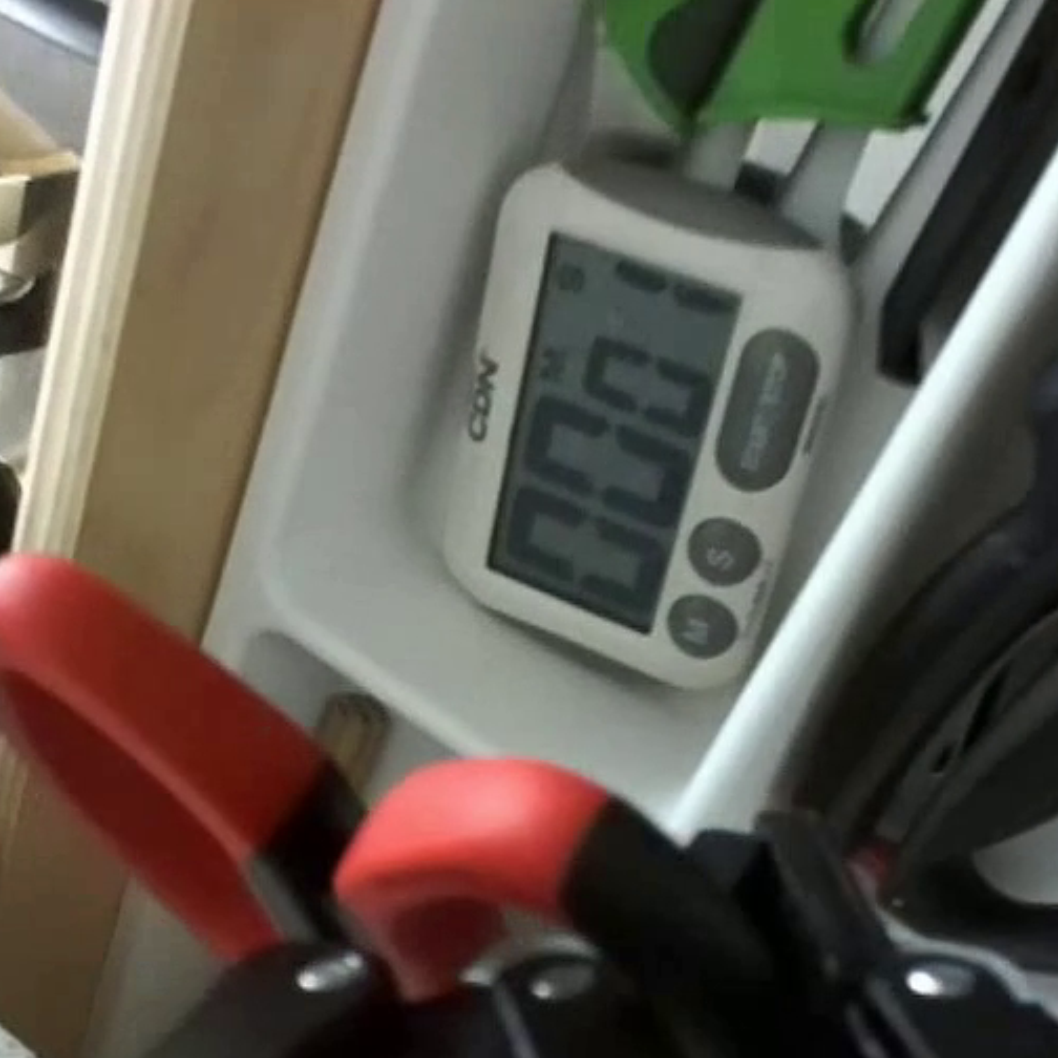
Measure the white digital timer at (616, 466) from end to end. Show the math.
Physical size ≈ 8.2 cm
Edges: (564, 638), (703, 185)
Apparent size = √((703 − 564)² + (638 − 185)²) = 474 px
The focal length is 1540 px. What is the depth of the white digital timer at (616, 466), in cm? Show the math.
Distance from the camera = focal length × physical size / apparent size = 1540 × 8.2 / 474 = 26.6 cm
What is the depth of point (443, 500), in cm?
29.6
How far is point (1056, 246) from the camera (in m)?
0.197
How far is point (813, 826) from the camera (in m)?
0.162
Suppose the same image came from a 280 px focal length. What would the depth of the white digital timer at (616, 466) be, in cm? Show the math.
Distance from the camera = focal length × physical size / apparent size = 280 × 8.2 / 474 = 4.8 cm
